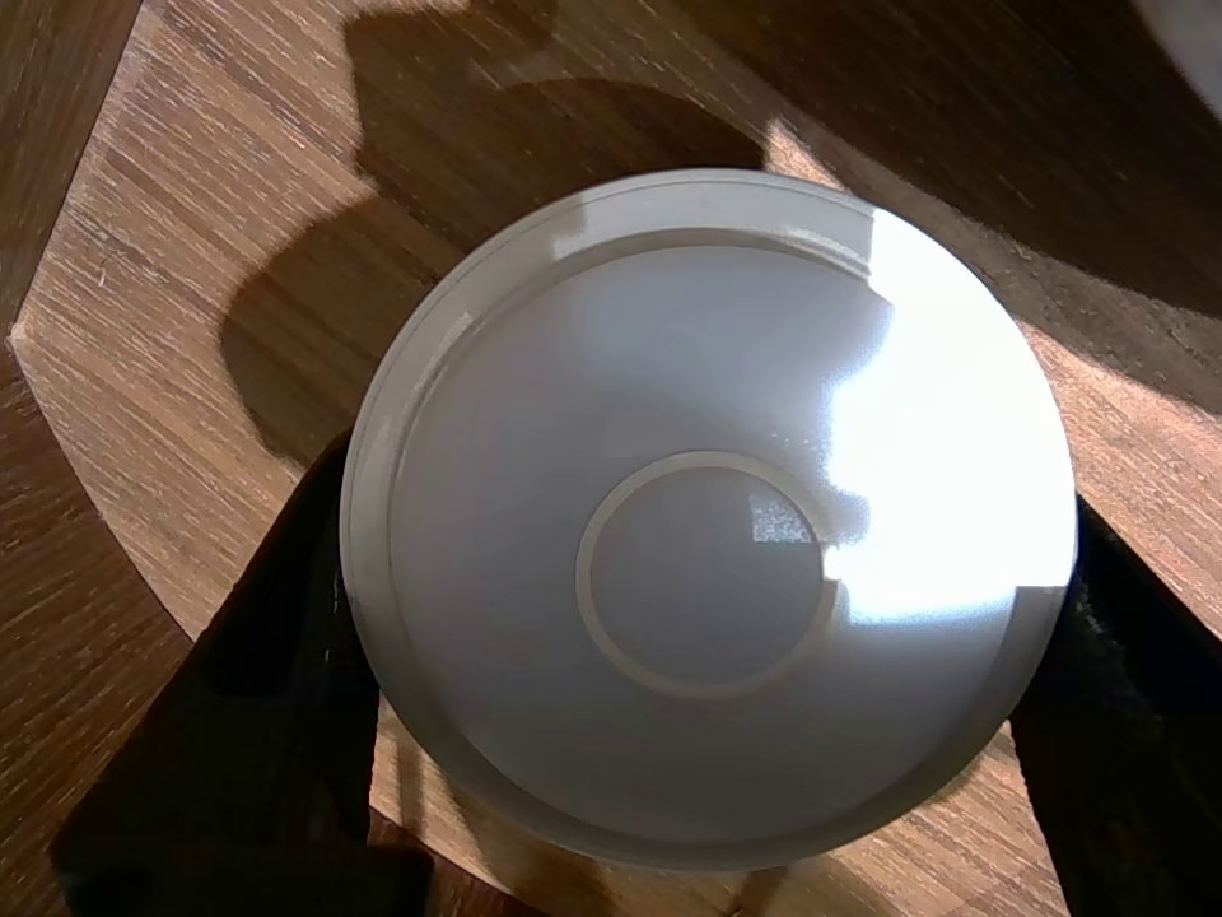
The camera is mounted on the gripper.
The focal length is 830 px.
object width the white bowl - 68 mm
